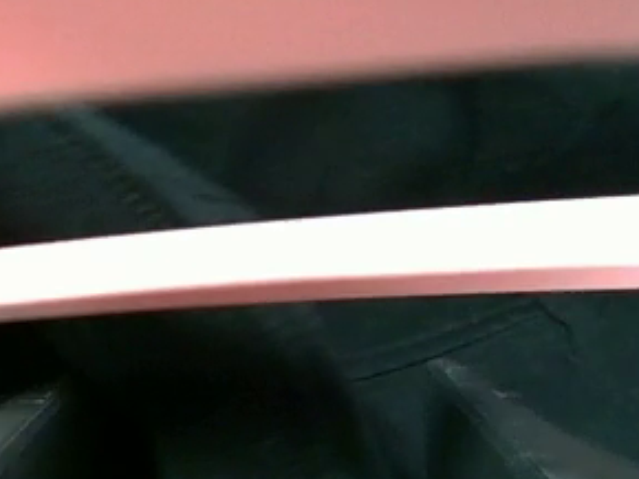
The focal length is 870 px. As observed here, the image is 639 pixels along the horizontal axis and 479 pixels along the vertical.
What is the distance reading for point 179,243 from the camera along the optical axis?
114 millimetres

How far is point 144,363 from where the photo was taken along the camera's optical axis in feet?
0.424

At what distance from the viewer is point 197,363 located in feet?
0.430

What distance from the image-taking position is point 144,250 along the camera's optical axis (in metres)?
0.114

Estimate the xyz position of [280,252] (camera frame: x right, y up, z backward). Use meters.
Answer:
(-0.005, -0.002, -0.114)

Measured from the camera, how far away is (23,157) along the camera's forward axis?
12.9 cm

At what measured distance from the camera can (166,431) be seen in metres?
0.127

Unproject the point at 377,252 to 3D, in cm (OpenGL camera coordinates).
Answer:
(0.7, -0.2, -11.4)

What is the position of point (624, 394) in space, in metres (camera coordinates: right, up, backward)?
(0.069, -0.035, -0.201)

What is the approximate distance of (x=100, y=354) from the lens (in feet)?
0.422

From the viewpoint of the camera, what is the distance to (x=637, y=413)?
0.202m

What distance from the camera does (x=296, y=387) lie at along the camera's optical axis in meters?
0.135
